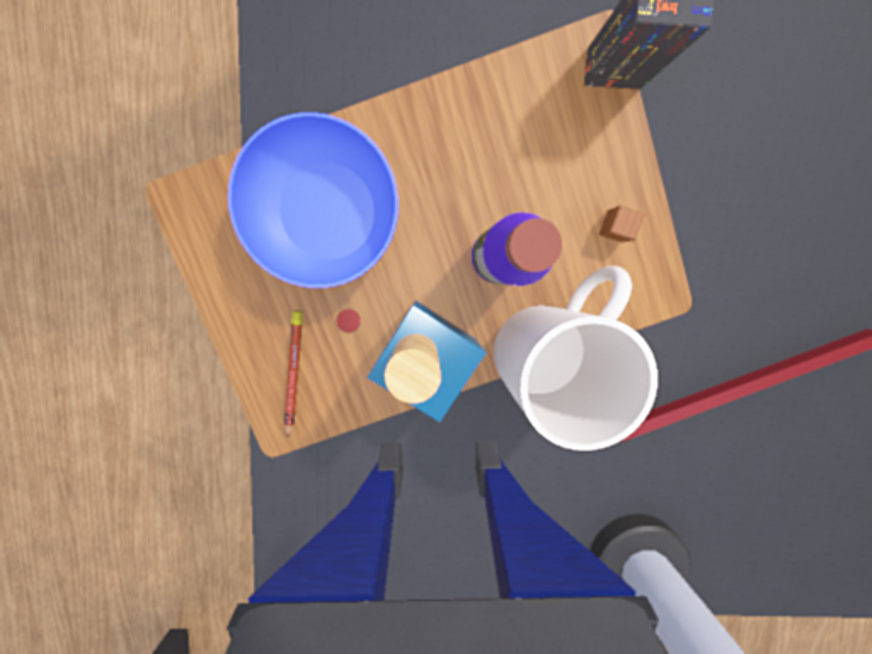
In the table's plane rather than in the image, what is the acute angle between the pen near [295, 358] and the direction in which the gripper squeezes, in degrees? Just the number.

82

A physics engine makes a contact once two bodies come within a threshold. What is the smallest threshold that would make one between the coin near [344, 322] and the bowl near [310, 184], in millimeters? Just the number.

33

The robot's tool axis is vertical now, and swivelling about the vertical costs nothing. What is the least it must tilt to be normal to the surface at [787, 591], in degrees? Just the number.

0

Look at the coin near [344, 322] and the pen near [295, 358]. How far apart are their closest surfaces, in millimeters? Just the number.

29

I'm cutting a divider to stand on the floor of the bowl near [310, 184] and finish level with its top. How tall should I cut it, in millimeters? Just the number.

35

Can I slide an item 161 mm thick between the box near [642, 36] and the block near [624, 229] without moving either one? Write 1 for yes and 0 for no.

0

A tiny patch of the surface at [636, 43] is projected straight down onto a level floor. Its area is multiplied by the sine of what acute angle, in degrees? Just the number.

0

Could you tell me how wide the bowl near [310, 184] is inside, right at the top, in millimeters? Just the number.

118

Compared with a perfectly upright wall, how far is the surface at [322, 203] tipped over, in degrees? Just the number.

90

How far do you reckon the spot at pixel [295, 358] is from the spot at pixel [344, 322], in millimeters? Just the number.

53

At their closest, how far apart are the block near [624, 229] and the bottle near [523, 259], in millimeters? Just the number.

64

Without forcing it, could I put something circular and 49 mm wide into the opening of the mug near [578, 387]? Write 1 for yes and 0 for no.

1

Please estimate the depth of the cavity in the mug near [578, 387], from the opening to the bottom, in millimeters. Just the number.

96

